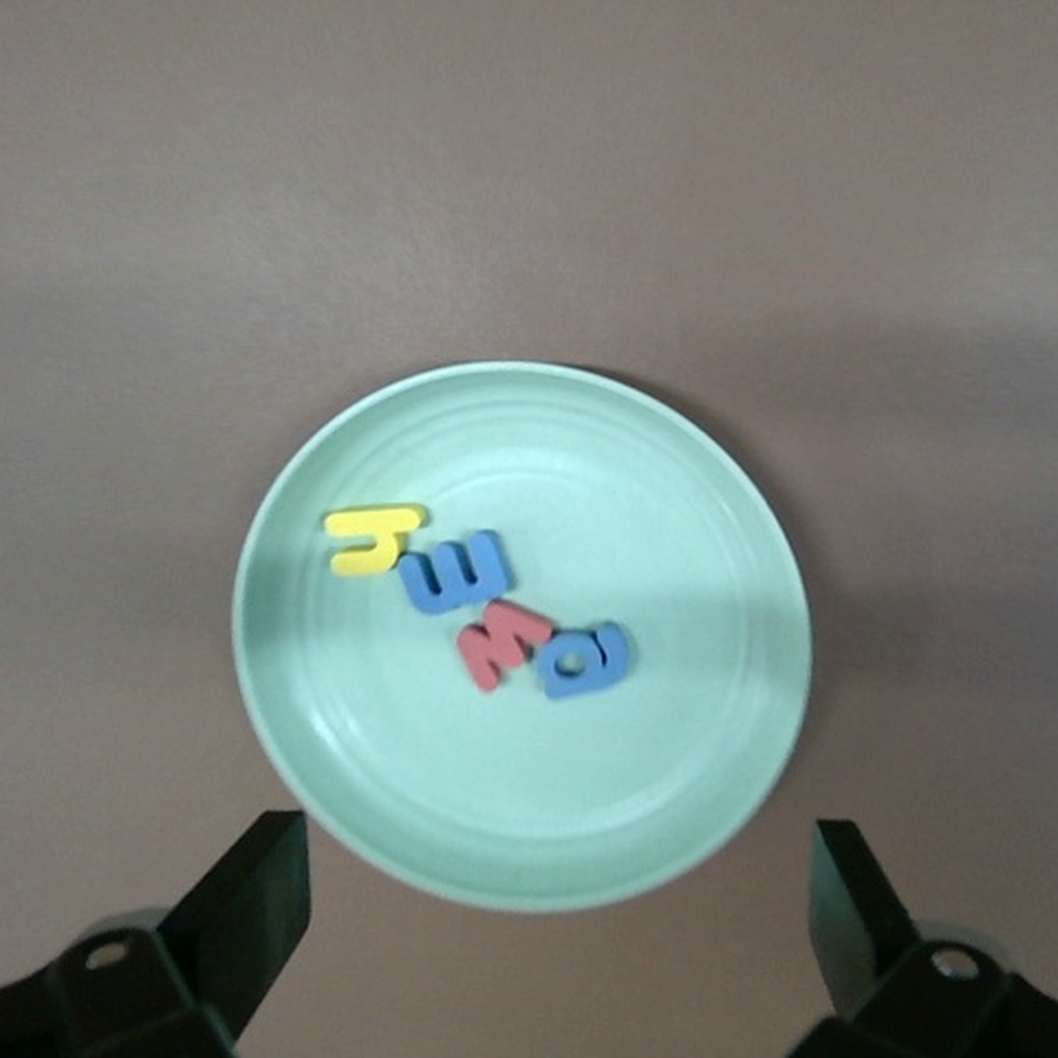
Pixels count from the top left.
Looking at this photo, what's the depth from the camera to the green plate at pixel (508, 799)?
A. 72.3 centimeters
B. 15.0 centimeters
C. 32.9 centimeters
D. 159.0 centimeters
C
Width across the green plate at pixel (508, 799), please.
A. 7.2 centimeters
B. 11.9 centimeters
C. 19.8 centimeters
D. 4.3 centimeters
C
